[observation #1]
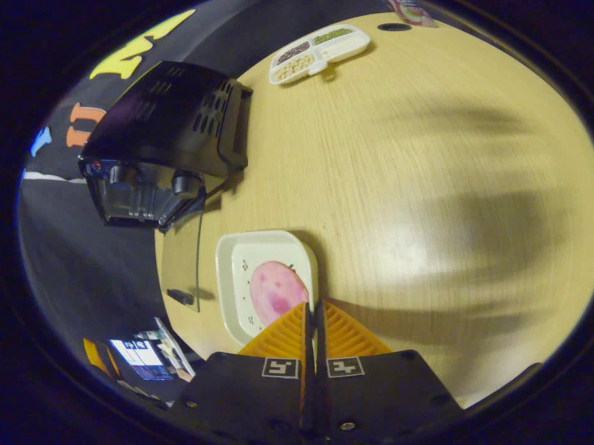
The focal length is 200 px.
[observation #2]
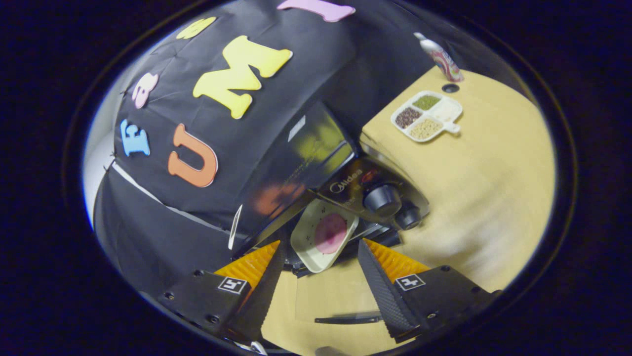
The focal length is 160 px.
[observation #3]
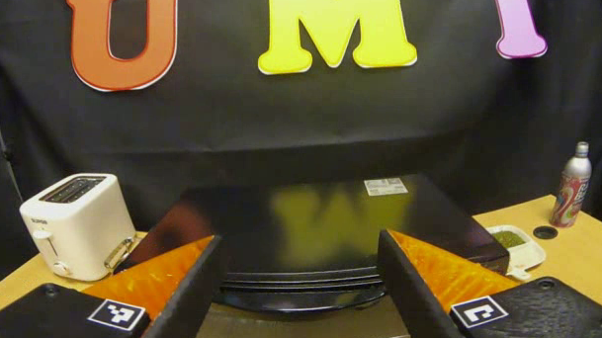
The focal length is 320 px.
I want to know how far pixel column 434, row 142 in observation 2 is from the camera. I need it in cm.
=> ~23.7 centimeters.
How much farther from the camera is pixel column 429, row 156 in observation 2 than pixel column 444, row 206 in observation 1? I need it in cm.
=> 14.6 centimeters.
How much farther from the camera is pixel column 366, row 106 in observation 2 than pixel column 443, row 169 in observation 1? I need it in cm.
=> 38.2 centimeters.
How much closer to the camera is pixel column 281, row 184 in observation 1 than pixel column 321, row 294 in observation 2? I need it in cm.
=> 9.0 centimeters.
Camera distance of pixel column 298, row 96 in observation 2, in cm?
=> ~48.4 centimeters.
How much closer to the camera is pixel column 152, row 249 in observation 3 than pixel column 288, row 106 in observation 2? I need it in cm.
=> 26.0 centimeters.
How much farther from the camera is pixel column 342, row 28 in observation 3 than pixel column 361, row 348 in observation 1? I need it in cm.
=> 46.2 centimeters.
